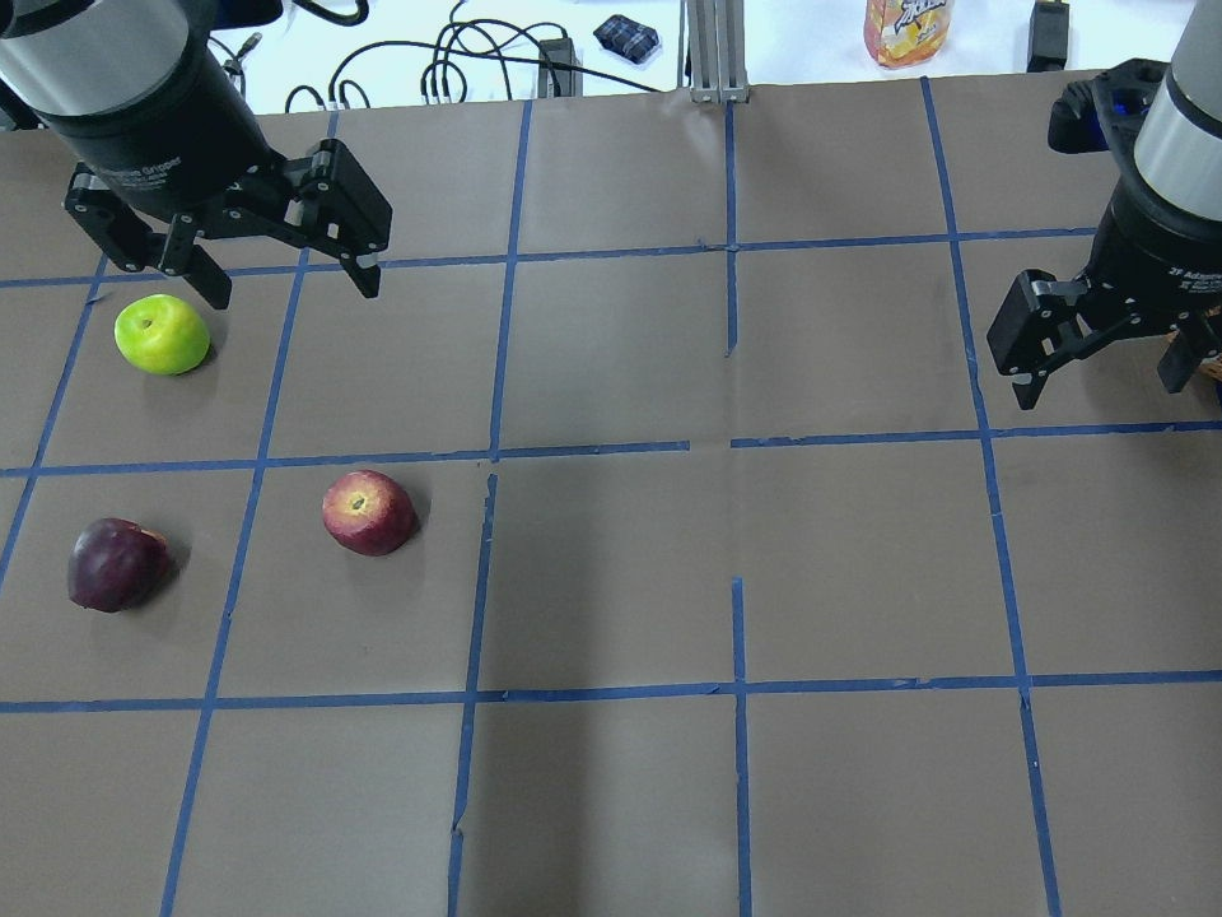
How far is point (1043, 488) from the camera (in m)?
0.848
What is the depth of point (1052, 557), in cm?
82.5
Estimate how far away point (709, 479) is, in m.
0.868
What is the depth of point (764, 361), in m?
0.918
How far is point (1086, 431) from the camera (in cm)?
86.8
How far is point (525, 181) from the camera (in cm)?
103.9
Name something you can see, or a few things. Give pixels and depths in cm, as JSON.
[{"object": "dark red apple", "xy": [113, 564], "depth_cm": 79.8}, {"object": "dark blue checked pouch", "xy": [632, 40], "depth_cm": 120.8}, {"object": "aluminium frame post", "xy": [714, 28], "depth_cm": 97.5}, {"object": "orange juice bottle", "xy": [895, 31], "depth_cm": 114.1}, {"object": "black power adapter", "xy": [1046, 31], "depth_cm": 115.8}]
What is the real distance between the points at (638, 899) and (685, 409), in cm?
44.7
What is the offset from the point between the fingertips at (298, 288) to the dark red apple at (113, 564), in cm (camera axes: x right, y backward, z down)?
-28.8, -26.1, 19.8
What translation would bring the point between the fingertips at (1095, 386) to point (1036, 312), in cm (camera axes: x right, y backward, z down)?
-6.9, 9.0, -3.1
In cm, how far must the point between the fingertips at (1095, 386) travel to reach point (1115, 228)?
14.7
